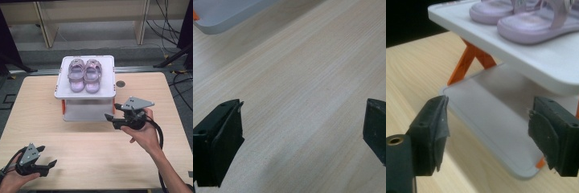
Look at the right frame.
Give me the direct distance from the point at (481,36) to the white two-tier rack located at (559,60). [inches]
About 3.2 inches.
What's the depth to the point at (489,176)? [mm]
About 248 millimetres.
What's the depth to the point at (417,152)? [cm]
About 7.0 centimetres.
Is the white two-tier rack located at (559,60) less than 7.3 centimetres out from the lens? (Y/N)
N.
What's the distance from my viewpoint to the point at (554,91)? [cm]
About 14.1 centimetres.
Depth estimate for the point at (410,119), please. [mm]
About 309 millimetres.
